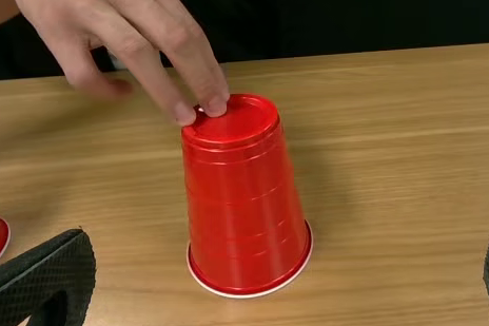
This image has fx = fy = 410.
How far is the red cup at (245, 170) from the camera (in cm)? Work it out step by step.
Actual span: about 13.7 cm
Opposite edges: (242, 94), (252, 296)
Span in the image = sqrt((252 - 242)^2 + (296 - 94)^2) = 202 px
Depth = focal length * actual span / span in the image = 410 * 13.7 / 202 = 27.8 cm
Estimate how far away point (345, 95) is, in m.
0.521
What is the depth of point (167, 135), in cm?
46.3
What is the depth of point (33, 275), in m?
0.074
